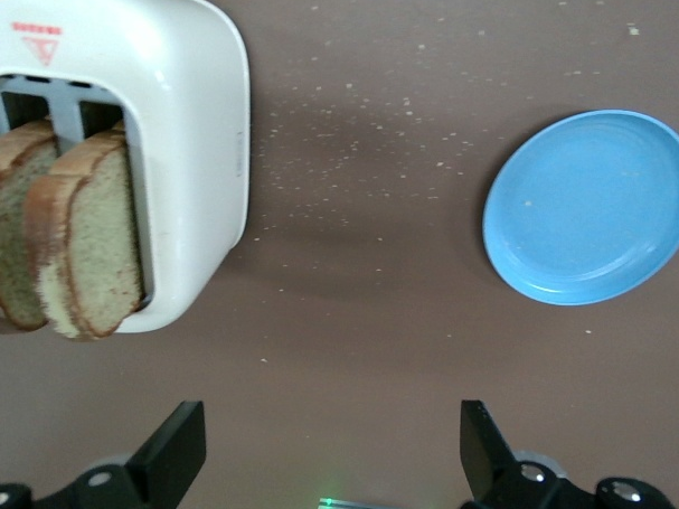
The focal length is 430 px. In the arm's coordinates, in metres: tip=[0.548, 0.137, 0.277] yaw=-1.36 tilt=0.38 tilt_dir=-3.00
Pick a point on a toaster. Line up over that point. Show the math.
Toaster: pixel (101, 53)
Going straight down, the gripper lands at: (357, 176)
Error right in the picture ≈ -0.127 m
Error up in the picture ≈ 0.120 m
Picture right, in the arm's axes = (cos(yaw), sin(yaw)) = (cos(-1.36), sin(-1.36)) = (0.209, -0.978)
Picture up, in the arm's axes = (-sin(yaw), cos(yaw)) = (0.978, 0.209)
Move = error right × picture right + error up × picture up = -0.127 × (0.209, -0.978) + 0.120 × (0.978, 0.209) = (0.091, 0.149) m
Target = tip + move = (0.548, 0.137) + (0.091, 0.149) = (0.639, 0.286) m
Distance to move = √(0.091² + 0.149²) = 0.175 m
Lined up already (within 0.02 m)? 0.175 ≥ 0.02, so no
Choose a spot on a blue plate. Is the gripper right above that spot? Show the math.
Blue plate: pixel (590, 209)
Going straight down, the gripper lands at: (357, 176)
Error right in the picture ≈ 0.228 m
Error up in the picture ≈ -0.034 m
Picture right, in the arm's axes = (cos(yaw), sin(yaw)) = (cos(-1.36), sin(-1.36)) = (0.209, -0.978)
Picture up, in the arm's axes = (-sin(yaw), cos(yaw)) = (0.978, 0.209)
Move = error right × picture right + error up × picture up = 0.228 × (0.209, -0.978) + (-0.034) × (0.978, 0.209) = (0.014, -0.230) m
Target = tip + move = (0.548, 0.137) + (0.014, -0.230) = (0.562, -0.093) m
Distance to move = √(0.014² + (-0.230)²) = 0.230 m
Lined up (within 0.02 m)? 0.230 ≥ 0.02, so no
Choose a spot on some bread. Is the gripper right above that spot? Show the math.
Bread: pixel (81, 228)
Going straight down, the gripper lands at: (357, 176)
Error right in the picture ≈ -0.131 m
Error up in the picture ≈ 0.041 m (measured parallel to the ground, though from here the point appears below the landing spot)
Picture right, in the arm's axes = (cos(yaw), sin(yaw)) = (cos(-1.36), sin(-1.36)) = (0.209, -0.978)
Picture up, in the arm's axes = (-sin(yaw), cos(yaw)) = (0.978, 0.209)
Move = error right × picture right + error up × picture up = -0.131 × (0.209, -0.978) + 0.041 × (0.978, 0.209) = (0.013, 0.137) m
Target = tip + move = (0.548, 0.137) + (0.013, 0.137) = (0.561, 0.274) m
Distance to move = √(0.013² + 0.137²) = 0.138 m
Lined up (within 0.02 m)? 0.138 ≥ 0.02, so no
